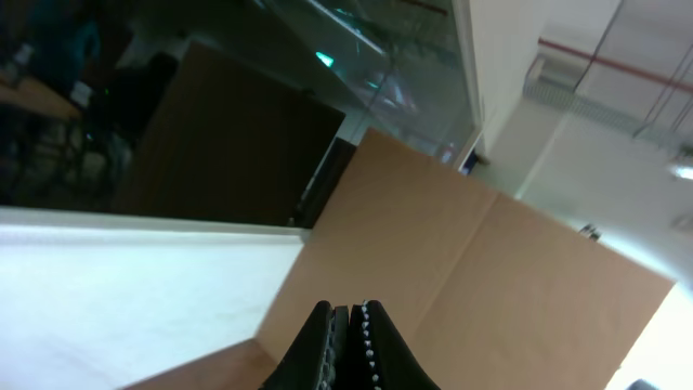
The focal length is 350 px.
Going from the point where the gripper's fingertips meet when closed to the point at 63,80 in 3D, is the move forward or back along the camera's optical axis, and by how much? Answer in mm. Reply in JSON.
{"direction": "forward", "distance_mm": 360}

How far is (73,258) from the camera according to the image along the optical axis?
505mm

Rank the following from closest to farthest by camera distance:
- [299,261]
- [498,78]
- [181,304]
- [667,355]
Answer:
[181,304] < [299,261] < [498,78] < [667,355]

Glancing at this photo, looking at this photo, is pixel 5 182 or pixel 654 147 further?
pixel 654 147

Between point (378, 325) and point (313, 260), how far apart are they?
1.023 metres

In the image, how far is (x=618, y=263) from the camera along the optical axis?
765mm

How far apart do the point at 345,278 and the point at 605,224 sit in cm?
298.1

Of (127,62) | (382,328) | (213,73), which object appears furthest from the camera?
(213,73)

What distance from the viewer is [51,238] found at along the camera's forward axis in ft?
1.545

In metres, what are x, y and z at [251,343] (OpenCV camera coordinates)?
(-0.309, 0.471, 1.113)

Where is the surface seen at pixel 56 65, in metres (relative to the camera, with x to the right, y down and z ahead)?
(-0.372, -0.166, 0.443)

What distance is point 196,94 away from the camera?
0.625 metres

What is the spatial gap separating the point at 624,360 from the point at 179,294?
0.951 meters

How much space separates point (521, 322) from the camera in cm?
81.9

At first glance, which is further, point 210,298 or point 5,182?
point 210,298

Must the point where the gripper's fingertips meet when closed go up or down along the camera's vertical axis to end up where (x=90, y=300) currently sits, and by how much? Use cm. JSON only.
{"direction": "down", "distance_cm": 13.6}

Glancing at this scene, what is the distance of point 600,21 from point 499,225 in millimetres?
2672

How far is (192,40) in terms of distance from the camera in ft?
1.892

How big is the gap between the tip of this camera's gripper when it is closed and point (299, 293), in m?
1.038

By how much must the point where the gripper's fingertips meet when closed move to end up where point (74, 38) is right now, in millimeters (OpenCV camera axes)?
(-352, -235, 351)

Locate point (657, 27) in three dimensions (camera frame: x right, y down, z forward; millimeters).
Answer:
(2346, -1276, 2649)

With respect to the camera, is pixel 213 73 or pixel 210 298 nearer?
pixel 213 73

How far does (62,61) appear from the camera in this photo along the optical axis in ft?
1.465

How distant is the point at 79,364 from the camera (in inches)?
23.97

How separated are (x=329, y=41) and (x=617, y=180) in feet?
10.481

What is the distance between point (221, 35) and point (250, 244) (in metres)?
0.483

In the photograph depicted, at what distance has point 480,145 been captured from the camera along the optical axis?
316.8 cm
